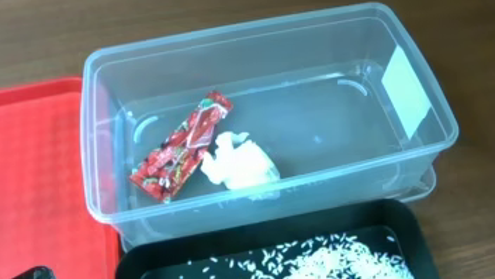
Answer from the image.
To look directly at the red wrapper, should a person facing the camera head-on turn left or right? right
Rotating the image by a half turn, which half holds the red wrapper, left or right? right
